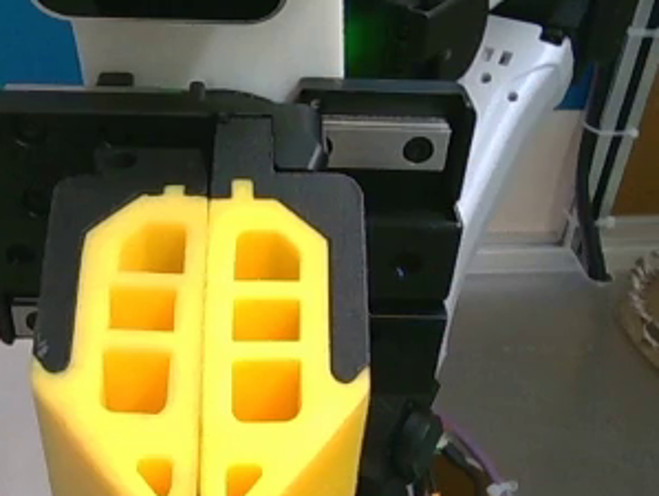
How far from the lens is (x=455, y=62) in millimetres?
291

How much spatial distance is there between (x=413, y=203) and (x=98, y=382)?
84mm

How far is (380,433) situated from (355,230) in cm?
32.8

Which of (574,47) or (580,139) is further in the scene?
(580,139)

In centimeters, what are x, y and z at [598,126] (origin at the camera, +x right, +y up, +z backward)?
(22.0, 9.8, -75.6)

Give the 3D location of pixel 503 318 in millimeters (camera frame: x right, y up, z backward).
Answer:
(142, -60, -731)

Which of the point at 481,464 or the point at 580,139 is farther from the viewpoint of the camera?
the point at 580,139

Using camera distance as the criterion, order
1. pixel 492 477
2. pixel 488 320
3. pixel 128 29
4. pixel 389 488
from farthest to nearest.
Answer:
pixel 488 320 > pixel 492 477 > pixel 389 488 > pixel 128 29

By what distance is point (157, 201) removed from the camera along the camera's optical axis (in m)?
0.14

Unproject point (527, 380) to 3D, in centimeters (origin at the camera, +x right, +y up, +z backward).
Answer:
(15.0, -10.2, -67.2)

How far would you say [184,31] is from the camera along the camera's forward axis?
16.8cm

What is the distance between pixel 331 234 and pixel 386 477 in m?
0.37

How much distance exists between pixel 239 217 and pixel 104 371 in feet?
0.11

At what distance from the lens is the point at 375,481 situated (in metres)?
0.48

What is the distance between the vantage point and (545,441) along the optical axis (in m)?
0.62

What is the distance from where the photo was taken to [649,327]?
0.72 metres

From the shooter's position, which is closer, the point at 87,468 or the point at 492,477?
the point at 87,468

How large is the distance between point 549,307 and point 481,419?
0.15 meters

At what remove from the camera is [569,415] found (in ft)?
2.11

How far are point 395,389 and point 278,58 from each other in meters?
0.08

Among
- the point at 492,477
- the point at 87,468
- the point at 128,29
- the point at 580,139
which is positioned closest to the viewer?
the point at 87,468

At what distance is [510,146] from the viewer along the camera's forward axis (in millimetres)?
481

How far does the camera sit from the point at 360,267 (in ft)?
0.46
